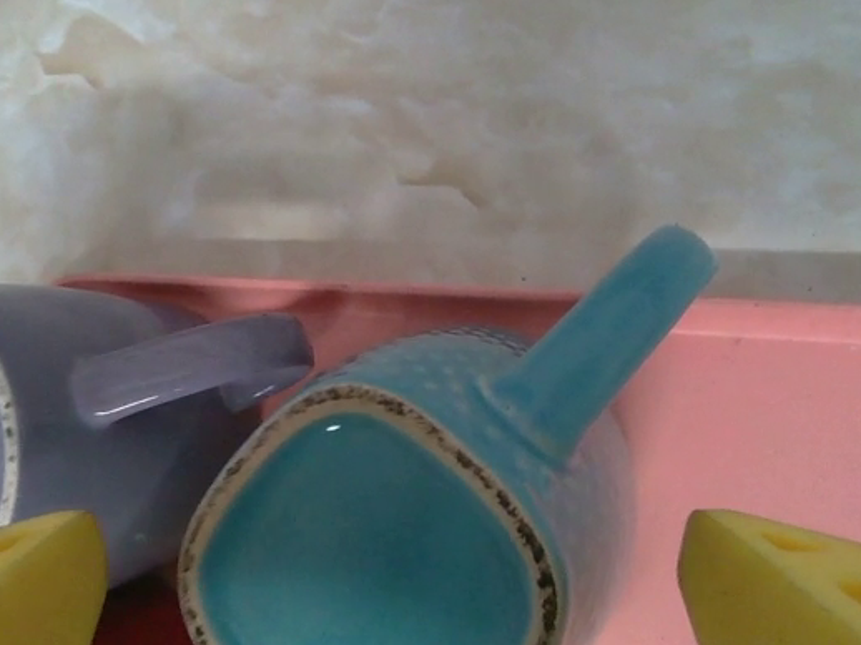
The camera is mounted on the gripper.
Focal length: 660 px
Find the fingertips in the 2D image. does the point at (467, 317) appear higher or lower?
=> Higher.
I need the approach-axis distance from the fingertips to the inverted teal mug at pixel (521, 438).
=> 0.005 m.
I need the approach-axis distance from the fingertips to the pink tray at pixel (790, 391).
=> 0.069 m.
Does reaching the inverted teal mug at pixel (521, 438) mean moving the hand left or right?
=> Right.
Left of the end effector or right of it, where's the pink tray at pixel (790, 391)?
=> Right.
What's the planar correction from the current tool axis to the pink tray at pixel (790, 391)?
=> 0.102 m right and 0.022 m down.
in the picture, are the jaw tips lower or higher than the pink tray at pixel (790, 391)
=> Lower.
